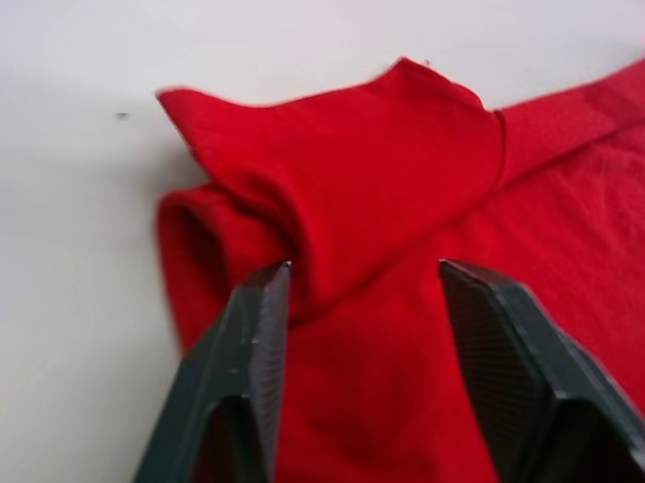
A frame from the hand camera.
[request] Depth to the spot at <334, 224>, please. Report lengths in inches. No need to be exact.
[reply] 5 inches
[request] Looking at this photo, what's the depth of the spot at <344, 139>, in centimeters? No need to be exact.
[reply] 14 centimeters
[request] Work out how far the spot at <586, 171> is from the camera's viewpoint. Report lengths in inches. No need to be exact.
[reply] 7 inches
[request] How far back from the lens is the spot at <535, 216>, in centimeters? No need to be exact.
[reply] 16 centimeters
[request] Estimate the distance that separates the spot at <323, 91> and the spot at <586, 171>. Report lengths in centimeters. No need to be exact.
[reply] 13 centimeters
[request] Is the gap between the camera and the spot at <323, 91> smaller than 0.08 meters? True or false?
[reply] False
